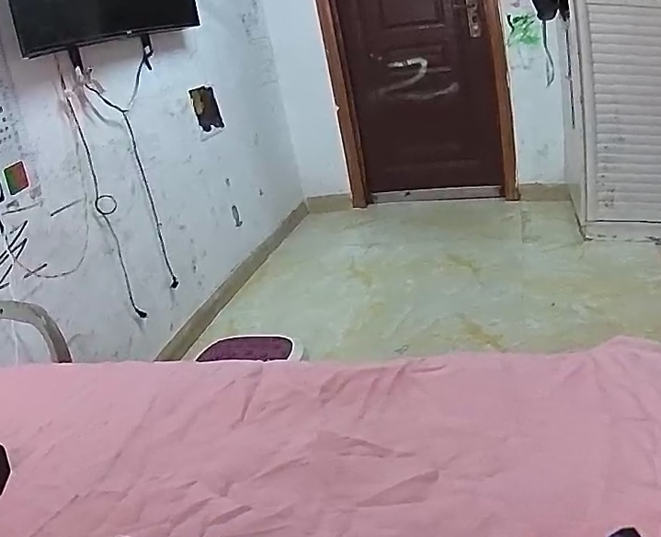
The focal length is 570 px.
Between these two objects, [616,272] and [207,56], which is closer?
[616,272]

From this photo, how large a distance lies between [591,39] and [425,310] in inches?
50.45

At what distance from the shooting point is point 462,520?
217 mm

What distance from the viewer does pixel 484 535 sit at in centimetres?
20.7

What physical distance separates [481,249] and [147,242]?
1.362 meters

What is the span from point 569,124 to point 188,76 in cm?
169.0

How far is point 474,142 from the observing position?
2873mm

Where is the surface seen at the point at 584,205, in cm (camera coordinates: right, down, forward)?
(106.9, -30.6, 224.0)

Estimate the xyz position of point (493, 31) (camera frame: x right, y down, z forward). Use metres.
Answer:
(0.772, -1.217, 2.572)

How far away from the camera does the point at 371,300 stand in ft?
6.918

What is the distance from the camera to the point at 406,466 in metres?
0.257

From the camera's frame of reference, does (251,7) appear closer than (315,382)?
No

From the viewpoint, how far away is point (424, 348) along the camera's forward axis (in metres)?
1.747

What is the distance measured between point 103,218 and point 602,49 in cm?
190.4

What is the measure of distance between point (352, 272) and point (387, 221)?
59.9cm

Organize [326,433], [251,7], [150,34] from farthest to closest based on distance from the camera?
[251,7] → [150,34] → [326,433]

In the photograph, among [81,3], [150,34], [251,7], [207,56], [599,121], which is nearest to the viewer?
[81,3]

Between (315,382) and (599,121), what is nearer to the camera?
(315,382)

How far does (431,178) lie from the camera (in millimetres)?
3025

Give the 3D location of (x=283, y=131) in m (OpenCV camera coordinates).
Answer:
(-0.258, -0.756, 3.017)

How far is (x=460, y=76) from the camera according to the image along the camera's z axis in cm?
275.8

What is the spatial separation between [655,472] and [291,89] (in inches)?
117.62

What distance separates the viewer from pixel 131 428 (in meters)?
0.328
